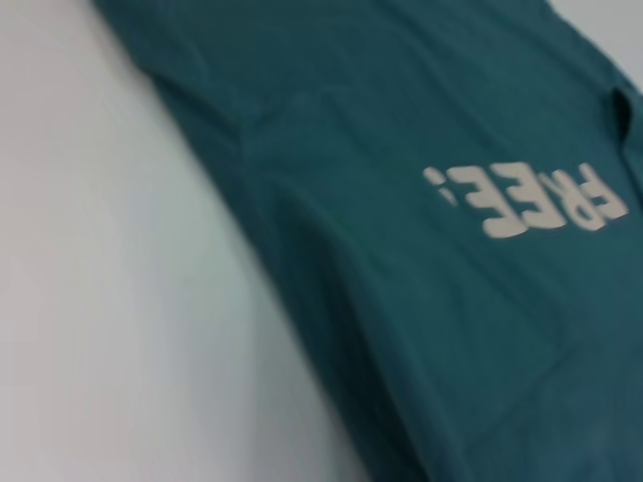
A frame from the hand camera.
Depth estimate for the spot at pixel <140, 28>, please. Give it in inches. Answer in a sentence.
The camera is separated from the spot at pixel <140, 28> by 12.8 in.
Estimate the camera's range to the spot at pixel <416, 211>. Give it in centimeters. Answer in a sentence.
The range from the camera to the spot at pixel <416, 211> is 32.4 cm.
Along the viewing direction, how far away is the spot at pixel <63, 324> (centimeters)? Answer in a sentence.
The spot at pixel <63, 324> lies at roughly 20.9 cm from the camera.
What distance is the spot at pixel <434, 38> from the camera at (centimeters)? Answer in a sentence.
The distance from the camera to the spot at pixel <434, 38> is 47.5 cm.
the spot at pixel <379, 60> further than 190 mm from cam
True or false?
True.
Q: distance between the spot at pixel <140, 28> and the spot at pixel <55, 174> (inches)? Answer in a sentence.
Measured point to point, the spot at pixel <140, 28> and the spot at pixel <55, 174> are 4.7 in apart.
